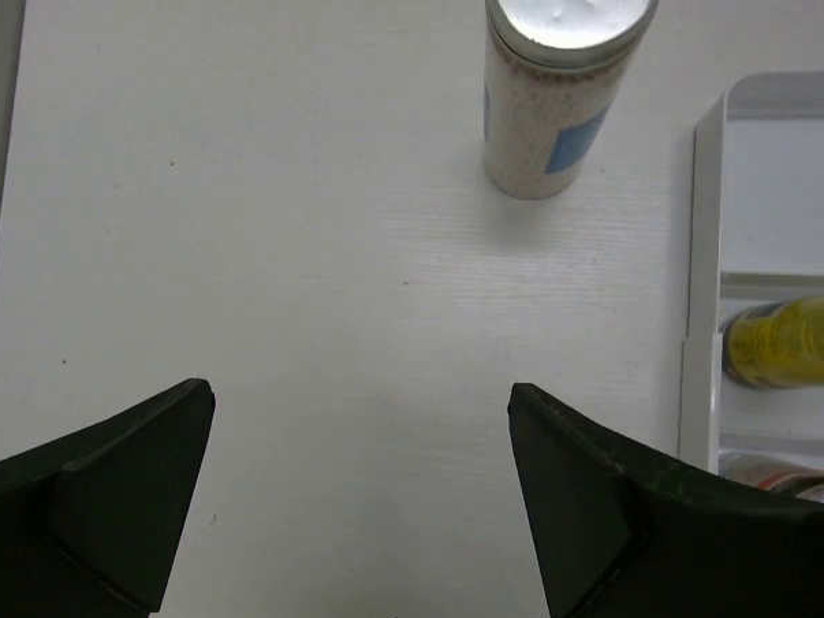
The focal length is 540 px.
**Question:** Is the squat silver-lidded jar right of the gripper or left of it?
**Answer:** right

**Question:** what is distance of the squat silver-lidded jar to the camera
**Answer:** 7.1 inches

